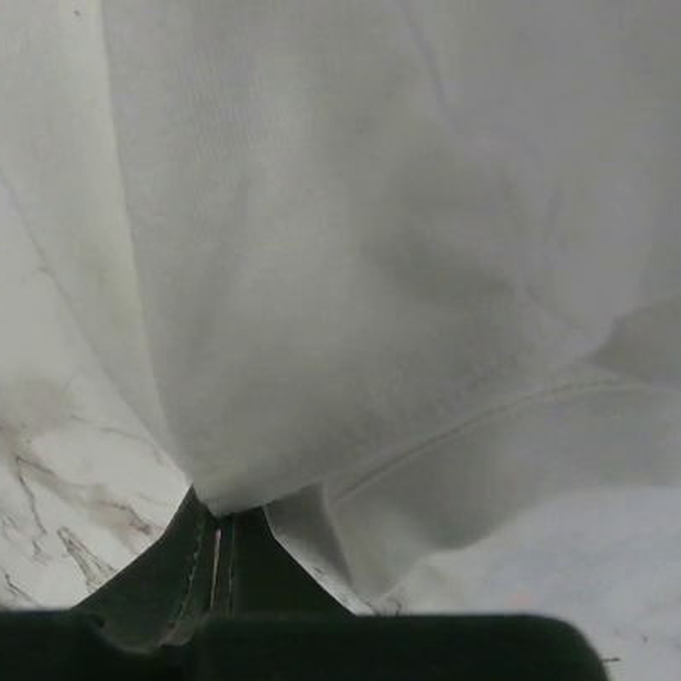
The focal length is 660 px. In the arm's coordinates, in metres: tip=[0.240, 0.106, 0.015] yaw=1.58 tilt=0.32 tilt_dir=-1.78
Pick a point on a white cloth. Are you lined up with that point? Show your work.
White cloth: at (425, 268)
Spot straight below the gripper: (231, 481)
Error right in the picture: about 0.033 m
Error up in the picture: about 0.065 m
Picture right, in the arm's axes = (cos(yaw), sin(yaw)) = (cos(1.58), sin(1.58)) = (-0.009, 1.000)
Picture up, in the arm's axes = (-sin(yaw), cos(yaw)) = (-1.000, -0.009)
Move = error right * picture right + error up * picture up = 0.033 * (-0.009, 1.000) + 0.065 * (-1.000, -0.009) = (-0.065, 0.032) m
Target = tip + move = (0.240, 0.106) + (-0.065, 0.032) = (0.175, 0.138) m
Distance to move = sqrt((-0.065)^2 + 0.032^2) = 0.072 m
Lined up (within 0.02 m)? 0.072 >= 0.02, so no
